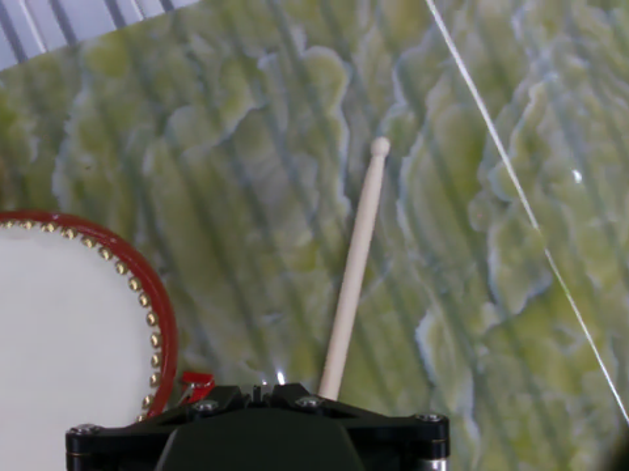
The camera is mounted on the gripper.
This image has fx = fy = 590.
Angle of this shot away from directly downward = 13°
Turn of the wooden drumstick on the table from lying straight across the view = 78°
